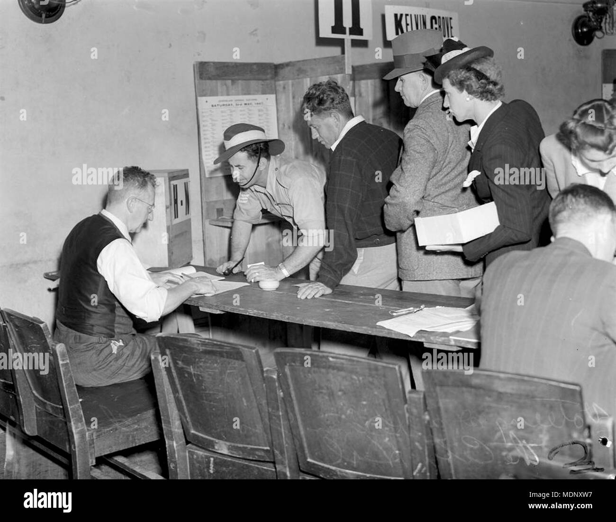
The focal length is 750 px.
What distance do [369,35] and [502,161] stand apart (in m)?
3.13

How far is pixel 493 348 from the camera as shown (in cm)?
230

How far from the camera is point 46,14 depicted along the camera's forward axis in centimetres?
486

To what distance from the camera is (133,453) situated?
4.31 m

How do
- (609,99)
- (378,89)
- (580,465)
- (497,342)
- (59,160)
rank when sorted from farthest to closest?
(378,89) → (59,160) → (609,99) → (497,342) → (580,465)

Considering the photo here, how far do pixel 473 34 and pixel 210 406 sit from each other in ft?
20.0

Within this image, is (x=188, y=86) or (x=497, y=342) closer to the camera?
(x=497, y=342)

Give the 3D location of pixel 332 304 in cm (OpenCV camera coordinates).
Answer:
(11, 20, 348)

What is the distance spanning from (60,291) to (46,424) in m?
0.67

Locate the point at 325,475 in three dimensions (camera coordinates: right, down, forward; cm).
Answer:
(5, 66, 232)

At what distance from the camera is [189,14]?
18.6ft

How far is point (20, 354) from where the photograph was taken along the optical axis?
3.12 m

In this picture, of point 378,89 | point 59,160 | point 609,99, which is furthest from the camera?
point 378,89

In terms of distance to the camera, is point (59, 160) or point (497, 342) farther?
point (59, 160)

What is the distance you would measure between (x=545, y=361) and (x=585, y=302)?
0.68 feet

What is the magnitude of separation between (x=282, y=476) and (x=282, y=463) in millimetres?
44

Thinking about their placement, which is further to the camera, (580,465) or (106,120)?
(106,120)

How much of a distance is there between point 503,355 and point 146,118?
3909 mm

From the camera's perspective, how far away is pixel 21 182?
4855mm

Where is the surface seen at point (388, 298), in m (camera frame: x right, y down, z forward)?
(0.38, 0.18, 3.54)

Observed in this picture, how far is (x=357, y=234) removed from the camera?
13.0 ft

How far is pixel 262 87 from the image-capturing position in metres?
6.00

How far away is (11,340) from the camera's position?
125 inches
